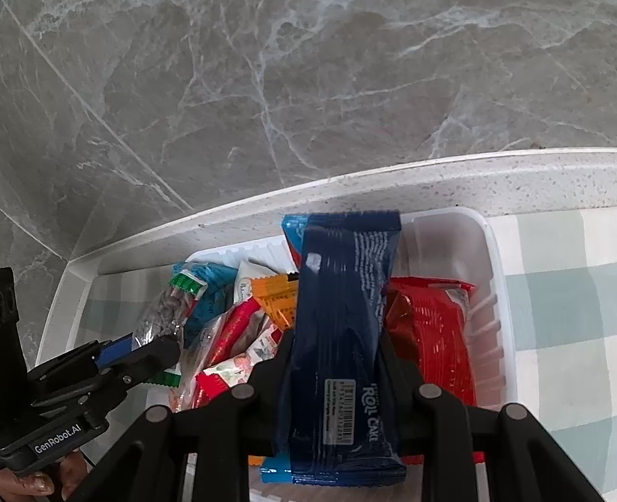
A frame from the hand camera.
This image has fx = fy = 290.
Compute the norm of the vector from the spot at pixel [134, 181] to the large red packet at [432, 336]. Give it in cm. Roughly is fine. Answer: About 27 cm apart.
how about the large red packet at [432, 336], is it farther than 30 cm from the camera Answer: no
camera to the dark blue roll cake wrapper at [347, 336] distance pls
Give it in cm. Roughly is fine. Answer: 10 cm from the camera.
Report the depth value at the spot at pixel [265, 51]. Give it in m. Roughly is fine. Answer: Its depth is about 0.13 m.
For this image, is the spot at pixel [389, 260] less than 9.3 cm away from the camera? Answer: no
